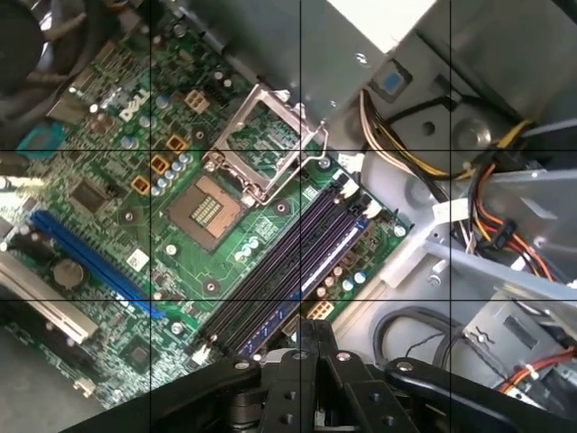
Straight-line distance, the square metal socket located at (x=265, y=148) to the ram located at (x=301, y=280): 9.4 cm.
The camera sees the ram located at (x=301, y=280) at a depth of 24.4 cm.
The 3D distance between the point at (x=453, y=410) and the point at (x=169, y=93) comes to 23.6 cm.
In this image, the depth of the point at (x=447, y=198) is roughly 24.9 cm.
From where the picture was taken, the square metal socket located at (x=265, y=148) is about 24.5 cm away.
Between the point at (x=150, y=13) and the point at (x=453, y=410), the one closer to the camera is the point at (x=453, y=410).
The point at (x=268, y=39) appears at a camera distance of 17.2 cm.
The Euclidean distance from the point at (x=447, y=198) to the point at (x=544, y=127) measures 6.9 cm.
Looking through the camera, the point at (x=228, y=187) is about 24.6 cm away.
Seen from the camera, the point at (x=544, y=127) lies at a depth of 20.4 cm.
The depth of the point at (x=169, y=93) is 23.9 cm.
